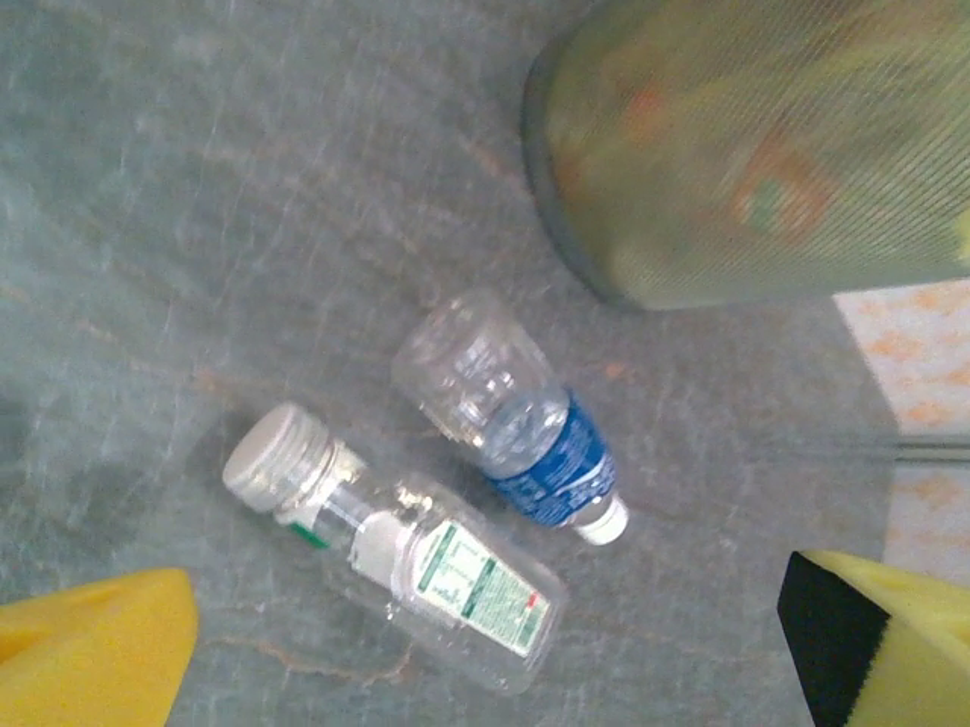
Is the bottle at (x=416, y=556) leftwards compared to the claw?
yes
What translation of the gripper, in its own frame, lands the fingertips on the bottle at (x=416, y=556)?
2.7 cm to the left, then 9.9 cm down, then 11.0 cm forward
